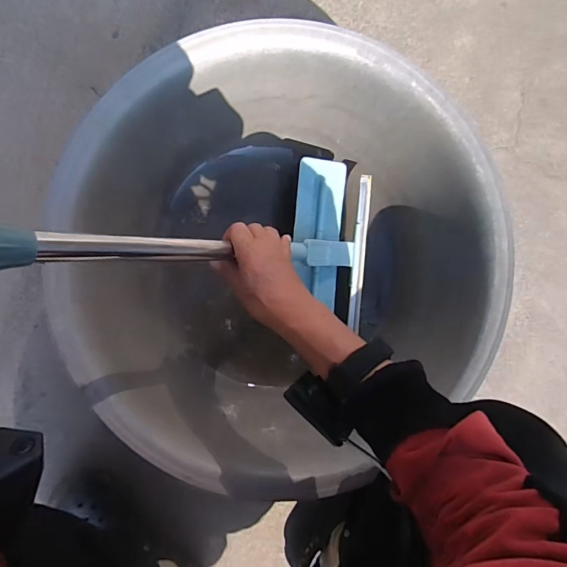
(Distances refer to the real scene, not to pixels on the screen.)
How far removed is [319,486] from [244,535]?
0.246m

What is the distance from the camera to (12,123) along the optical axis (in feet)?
1.982

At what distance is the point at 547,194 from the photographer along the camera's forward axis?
768 mm

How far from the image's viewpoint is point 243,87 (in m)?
0.550

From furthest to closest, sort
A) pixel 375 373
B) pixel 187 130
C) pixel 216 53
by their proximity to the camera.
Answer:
pixel 187 130, pixel 216 53, pixel 375 373

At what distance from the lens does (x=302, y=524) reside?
692 mm

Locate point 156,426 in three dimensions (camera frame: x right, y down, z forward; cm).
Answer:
(-15.2, 17.0, 49.7)

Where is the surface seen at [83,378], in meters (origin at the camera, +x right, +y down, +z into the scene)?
(-0.224, 0.105, 0.461)

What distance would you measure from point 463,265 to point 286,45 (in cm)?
38.4

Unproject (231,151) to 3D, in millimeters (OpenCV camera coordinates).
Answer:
(-83, -211, 635)

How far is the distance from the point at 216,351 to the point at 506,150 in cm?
64.7

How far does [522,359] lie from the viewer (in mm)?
774

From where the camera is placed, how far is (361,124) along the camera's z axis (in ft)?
1.982

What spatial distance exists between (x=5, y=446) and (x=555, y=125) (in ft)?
3.045

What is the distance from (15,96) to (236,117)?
13.41 inches

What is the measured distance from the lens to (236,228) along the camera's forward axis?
430 mm

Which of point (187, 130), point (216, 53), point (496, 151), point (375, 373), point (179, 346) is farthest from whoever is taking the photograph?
point (496, 151)

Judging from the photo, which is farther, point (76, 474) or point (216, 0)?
point (216, 0)

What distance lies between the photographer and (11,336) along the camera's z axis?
1.981ft

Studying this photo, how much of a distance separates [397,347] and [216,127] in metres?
0.444

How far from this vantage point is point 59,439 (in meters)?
0.621

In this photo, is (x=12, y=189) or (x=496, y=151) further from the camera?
(x=496, y=151)

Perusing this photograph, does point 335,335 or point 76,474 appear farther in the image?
point 76,474
